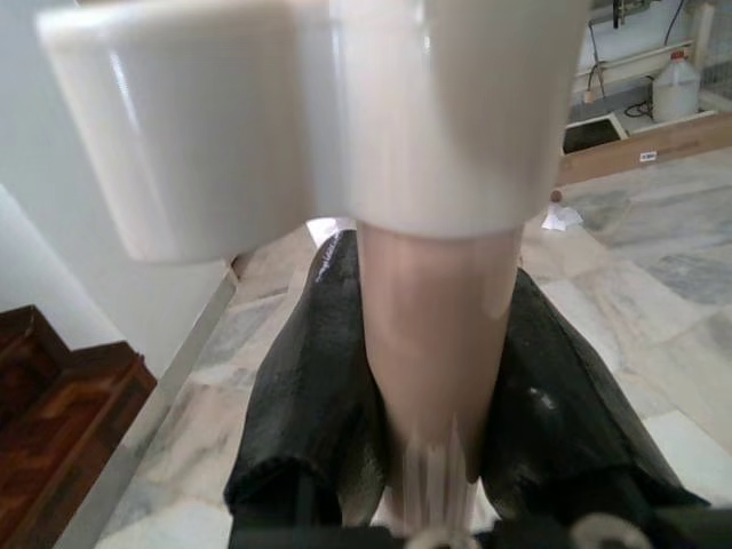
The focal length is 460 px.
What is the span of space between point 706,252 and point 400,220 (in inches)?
48.78

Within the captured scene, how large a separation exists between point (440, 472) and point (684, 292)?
1122 millimetres

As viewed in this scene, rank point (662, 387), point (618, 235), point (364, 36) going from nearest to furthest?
1. point (364, 36)
2. point (662, 387)
3. point (618, 235)

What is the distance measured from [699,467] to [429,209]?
87.4 centimetres

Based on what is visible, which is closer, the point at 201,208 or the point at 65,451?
the point at 201,208

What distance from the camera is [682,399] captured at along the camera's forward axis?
0.80m

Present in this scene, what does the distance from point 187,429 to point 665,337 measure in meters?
1.08

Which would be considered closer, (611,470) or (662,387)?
(611,470)

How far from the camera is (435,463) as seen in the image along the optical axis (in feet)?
0.21

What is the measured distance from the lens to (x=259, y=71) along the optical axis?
0.06 metres

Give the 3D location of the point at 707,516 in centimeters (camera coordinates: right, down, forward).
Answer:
(5.2, 3.8, 7.0)

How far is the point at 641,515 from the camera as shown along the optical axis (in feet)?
0.22

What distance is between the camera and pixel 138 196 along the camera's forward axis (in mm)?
64

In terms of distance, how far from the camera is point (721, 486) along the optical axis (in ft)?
2.22

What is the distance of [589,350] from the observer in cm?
7.5

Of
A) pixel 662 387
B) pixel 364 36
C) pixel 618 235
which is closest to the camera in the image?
pixel 364 36

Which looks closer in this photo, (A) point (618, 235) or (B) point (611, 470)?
(B) point (611, 470)

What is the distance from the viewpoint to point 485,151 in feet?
0.20

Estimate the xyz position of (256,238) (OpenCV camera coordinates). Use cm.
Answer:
(-1.7, -0.5, 6.9)

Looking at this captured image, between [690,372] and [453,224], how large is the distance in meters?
0.97

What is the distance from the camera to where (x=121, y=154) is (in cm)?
6.2

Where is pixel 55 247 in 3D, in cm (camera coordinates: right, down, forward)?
(-68.3, -4.6, 99.3)

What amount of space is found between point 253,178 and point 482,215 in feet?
0.11
